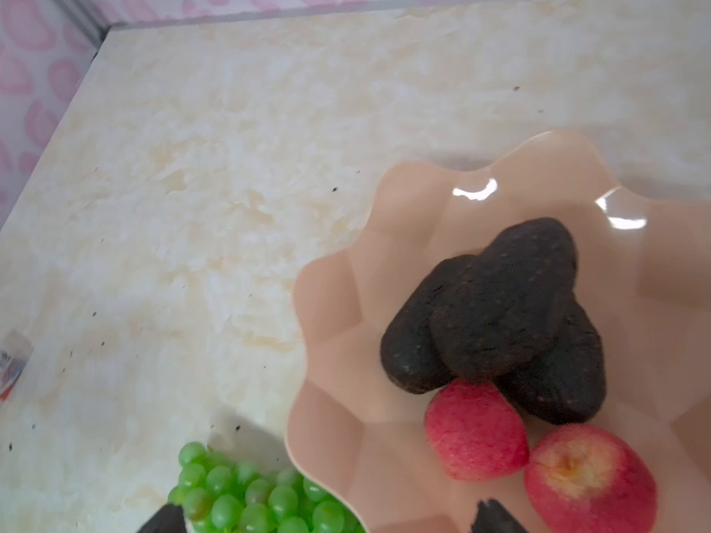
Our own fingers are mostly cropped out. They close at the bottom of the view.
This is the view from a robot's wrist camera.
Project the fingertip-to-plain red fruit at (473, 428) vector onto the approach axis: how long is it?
8.5 centimeters
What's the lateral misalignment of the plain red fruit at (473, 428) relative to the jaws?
right by 7.8 centimeters
